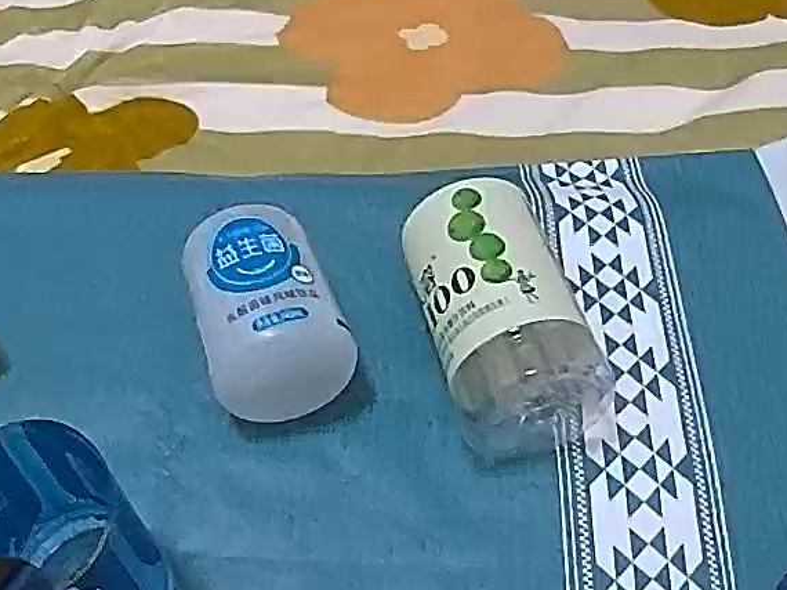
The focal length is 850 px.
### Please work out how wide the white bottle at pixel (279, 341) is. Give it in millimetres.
I'd put it at 54 millimetres.

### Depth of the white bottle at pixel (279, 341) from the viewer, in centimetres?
It's about 31.5 centimetres away.

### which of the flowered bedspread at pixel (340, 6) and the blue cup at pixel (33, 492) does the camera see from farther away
The more distant is the flowered bedspread.

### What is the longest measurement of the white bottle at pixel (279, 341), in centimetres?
Somewhere around 9.0 centimetres.

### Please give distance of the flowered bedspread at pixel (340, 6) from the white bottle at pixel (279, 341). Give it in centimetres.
The distance is about 65.2 centimetres.

